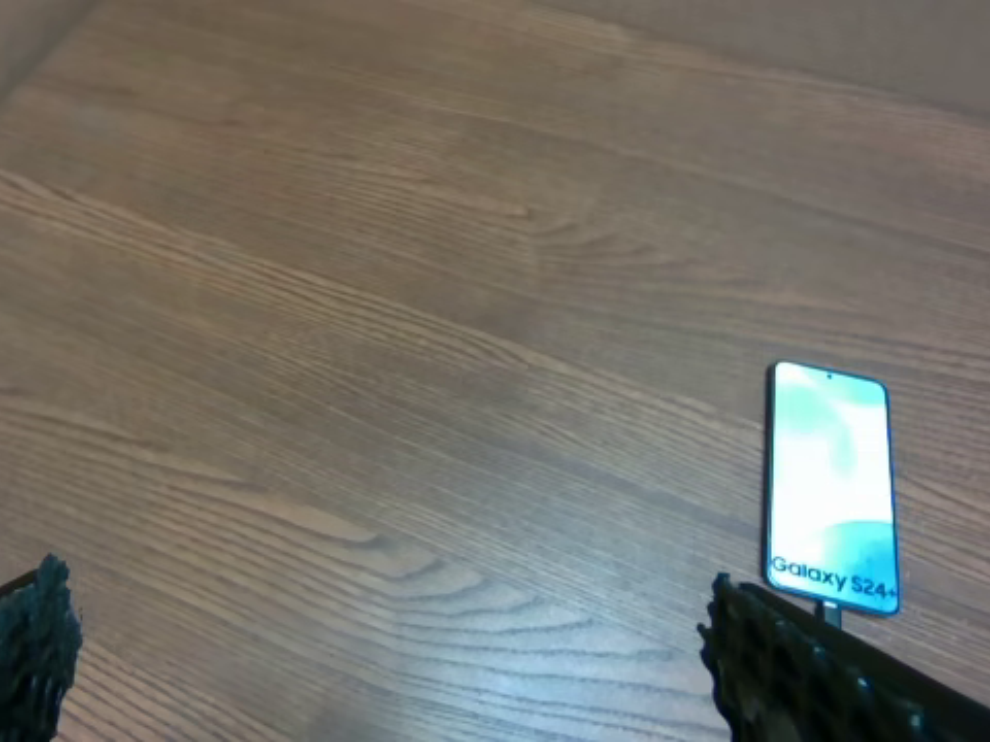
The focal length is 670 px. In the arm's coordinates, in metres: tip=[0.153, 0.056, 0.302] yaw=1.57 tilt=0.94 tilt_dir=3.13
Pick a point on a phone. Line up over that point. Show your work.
Phone: pixel (834, 559)
Going straight down, the gripper lands at: (380, 694)
Offset right in the picture ≈ 0.272 m
Offset up in the picture ≈ 0.075 m
Picture right, in the arm's axes = (cos(yaw), sin(yaw)) = (cos(1.57), sin(1.57)) = (0.001, 1.000)
Picture up, in the arm's axes = (-sin(yaw), cos(yaw)) = (-1.000, 0.001)
Move = offset right × picture right + offset up × picture up = 0.272 × (0.001, 1.000) + 0.075 × (-1.000, 0.001) = (-0.075, 0.272) m
Goal = tip + move = (0.153, 0.056) + (-0.075, 0.272) = (0.078, 0.328) m
Distance to move = √((-0.075)² + 0.272²) = 0.282 m
Already lined up (within 0.02 m)? 0.282 ≥ 0.02, so no
